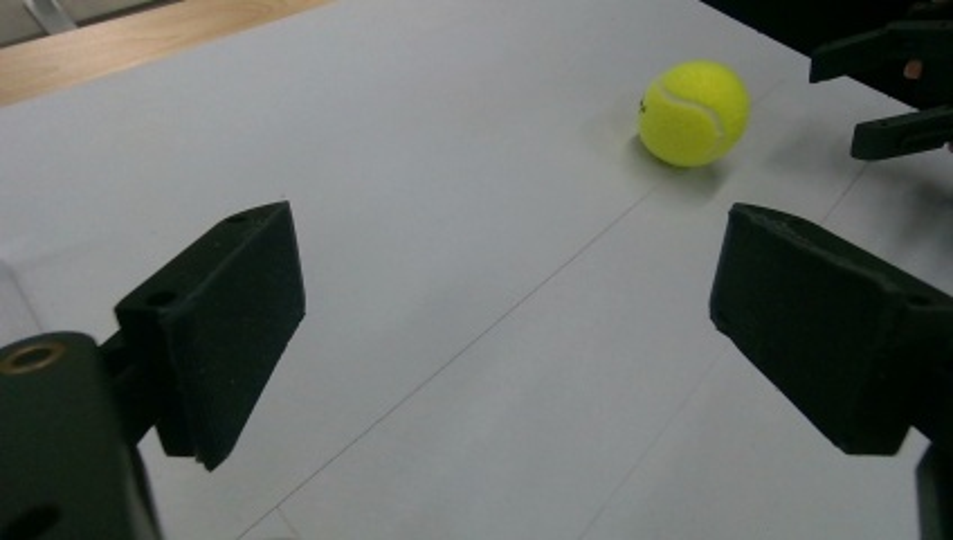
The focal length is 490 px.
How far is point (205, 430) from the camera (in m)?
0.07
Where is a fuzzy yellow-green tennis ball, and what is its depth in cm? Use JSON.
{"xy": [693, 111], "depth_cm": 29.2}
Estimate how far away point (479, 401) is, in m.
0.22
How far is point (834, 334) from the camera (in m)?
0.07
